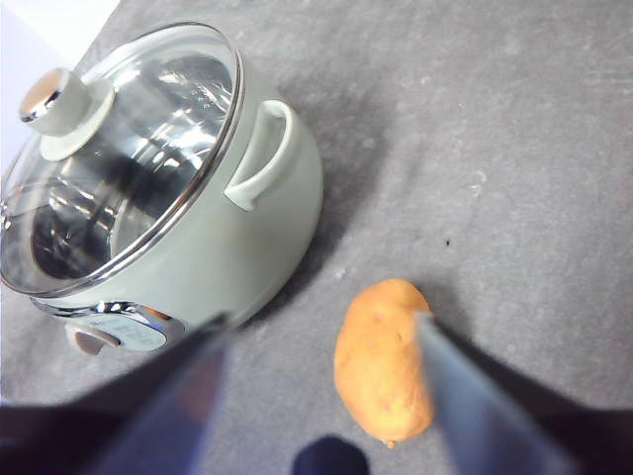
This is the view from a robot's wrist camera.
(1) A vertical line starts at the photo's centre and slides sideways. To cross the lid before reaching a side edge, which way should it slide, right or left?
Options: right | left
Solution: left
(2) Answer false or true: the lid is to the right of the potato.
Options: true | false
Solution: false
(3) If the camera may only move in a straight line, which of the lid or the potato is the longer trip to bump?
Options: the potato | the lid
Solution: the lid
(4) If a depth map placed the potato at the distance where the lid really is, would the mapped distance for the potato be too low or too high?
Options: too low | too high
Solution: too high
